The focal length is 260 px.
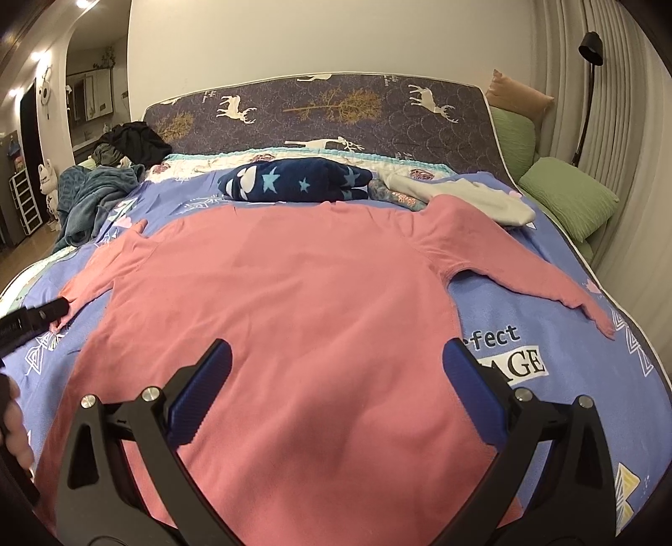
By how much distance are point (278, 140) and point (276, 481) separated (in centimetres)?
109.8

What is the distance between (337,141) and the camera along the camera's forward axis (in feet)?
3.053

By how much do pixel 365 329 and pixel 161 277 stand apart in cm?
24.3

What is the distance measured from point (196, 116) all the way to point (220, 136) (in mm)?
253

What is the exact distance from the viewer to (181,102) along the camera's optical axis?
1.053 metres

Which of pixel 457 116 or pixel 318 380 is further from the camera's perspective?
pixel 457 116

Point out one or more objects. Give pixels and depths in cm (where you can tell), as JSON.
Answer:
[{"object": "pink long-sleeved shirt", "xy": [285, 294], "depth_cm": 24.6}, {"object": "floor lamp", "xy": [588, 45]}, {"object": "navy star-print fleece roll", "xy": [293, 180], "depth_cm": 46.8}, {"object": "white garment", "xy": [474, 197], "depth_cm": 38.7}]

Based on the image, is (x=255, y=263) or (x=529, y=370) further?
(x=255, y=263)

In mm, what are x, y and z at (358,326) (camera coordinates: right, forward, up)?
(18, 216, -51)

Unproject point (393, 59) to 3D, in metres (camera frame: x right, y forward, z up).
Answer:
(0.298, 1.004, 1.082)

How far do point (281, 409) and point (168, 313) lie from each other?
0.153 m

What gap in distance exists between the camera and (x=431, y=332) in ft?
0.677

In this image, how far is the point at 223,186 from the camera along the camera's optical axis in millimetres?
599

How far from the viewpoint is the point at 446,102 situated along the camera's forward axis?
996 millimetres

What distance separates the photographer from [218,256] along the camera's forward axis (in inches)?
11.56

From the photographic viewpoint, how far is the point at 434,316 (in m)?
0.220

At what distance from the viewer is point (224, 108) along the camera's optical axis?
3.453 feet

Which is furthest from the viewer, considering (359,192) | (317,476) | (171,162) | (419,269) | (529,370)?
(171,162)
